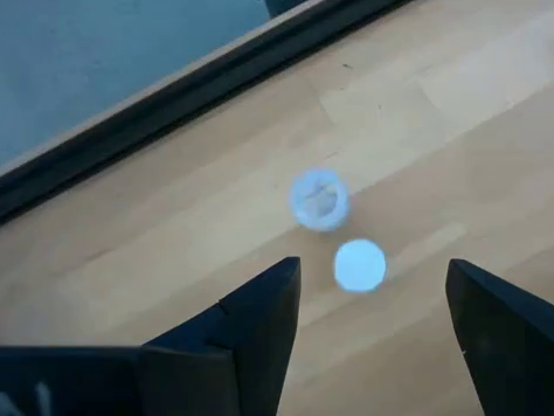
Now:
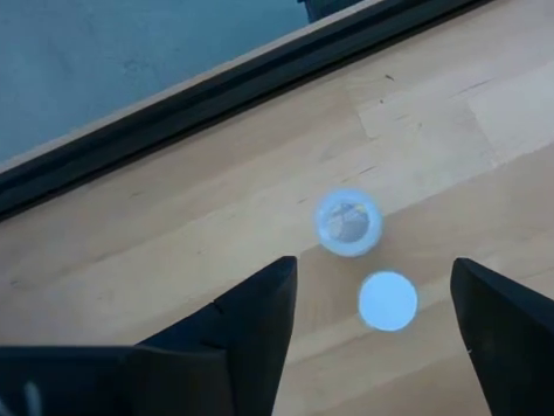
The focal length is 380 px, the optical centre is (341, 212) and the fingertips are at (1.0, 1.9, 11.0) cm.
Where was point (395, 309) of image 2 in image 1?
[367, 273]
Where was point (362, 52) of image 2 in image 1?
[322, 43]
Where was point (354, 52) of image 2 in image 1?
[314, 44]
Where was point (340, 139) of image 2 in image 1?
[307, 127]
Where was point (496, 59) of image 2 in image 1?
[444, 41]
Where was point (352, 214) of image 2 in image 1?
[323, 192]
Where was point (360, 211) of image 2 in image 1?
[331, 191]
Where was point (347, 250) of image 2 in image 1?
[322, 225]
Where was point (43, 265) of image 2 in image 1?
[40, 268]
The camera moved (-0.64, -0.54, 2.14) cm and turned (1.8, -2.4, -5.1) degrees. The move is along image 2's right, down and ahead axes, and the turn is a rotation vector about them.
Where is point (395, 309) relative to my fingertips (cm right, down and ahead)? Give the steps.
Match in image 1: (367, 273)
Lens distortion: small
Corrected for the turn = (367, 273) rotated by (-1.8, 2.4, 5.1) degrees = (377, 288)
Shift in y = 288 - 309 = -21 px
Pixels from centre = 288 - 212 = 76 px
Depth = (focal length × move down - pixels from centre × move ahead) / shift = (380 × (-0.54) - 76 × 2.14) / (-21) = (-205.2 - 162.64) / (-21) = -367.84 / (-21) = 17.5 cm
Right of the camera = (x - centre x) × depth / focal length = (395 - 341) × 17.5 / 380 = 2.5 cm
Down from the camera = (y - centre y) × depth / focal length = (309 - 212) × 17.5 / 380 = 4.5 cm
From the fingertips = (right, down, depth) - fingertips = (2.5, 4.5, 17.5) - (1.0, 1.9, 11.0) = (1.5, 2.6, 6.5) cm
Would closing now pinch that exact spot? no
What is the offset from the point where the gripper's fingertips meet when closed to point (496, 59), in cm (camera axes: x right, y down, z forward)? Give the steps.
Match in image 1: (444, 41)
Lens distortion: small
Corrected for the turn = (444, 41) rotated by (-1.8, 2.4, 5.1) degrees = (474, 63)
Shift in x = 474 - 496 = -22 px
Pixels from centre = 474 - 341 = 133 px
Depth = (focal length × move right - pixels from centre × move ahead) / shift = (380 × (-0.64) - 133 × 2.14) / (-22) = (-243.2 - 284.62) / (-22) = -527.82 / (-22) = 24.0 cm
Right of the camera ≈ 9.9 cm
Down from the camera ≈ -9.8 cm
From the fingertips = (right, down, depth) - fingertips = (9.9, -9.8, 24.0) - (1.0, 1.9, 11.0) = (8.9, -11.7, 13.0) cm
Would closing now pinch that exact spot? no
